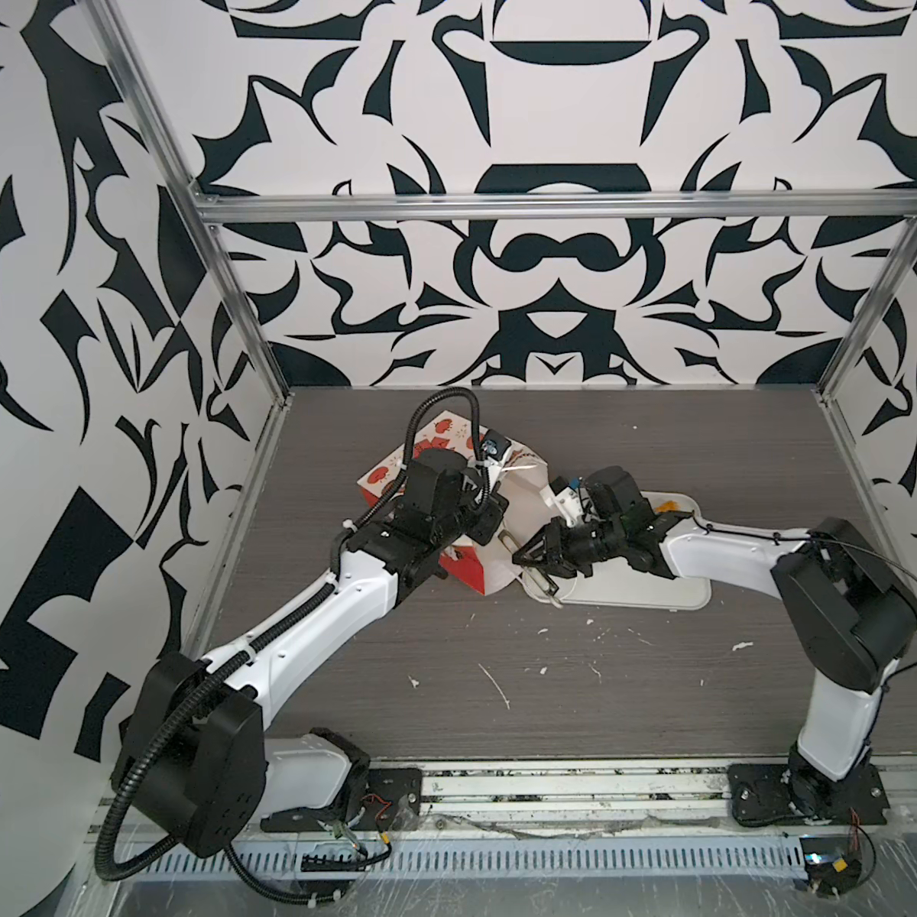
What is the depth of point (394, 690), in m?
0.849
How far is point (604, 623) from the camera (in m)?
0.908
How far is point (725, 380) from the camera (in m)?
1.272
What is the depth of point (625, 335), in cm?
117.7
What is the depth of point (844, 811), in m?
0.686
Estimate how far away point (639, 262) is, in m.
1.057
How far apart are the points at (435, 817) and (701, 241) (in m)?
0.982
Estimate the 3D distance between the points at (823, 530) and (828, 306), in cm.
75.9
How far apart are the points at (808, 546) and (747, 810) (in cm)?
41.5
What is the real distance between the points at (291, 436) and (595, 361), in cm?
65.3
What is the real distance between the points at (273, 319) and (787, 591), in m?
1.039
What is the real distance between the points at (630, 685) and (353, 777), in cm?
40.0
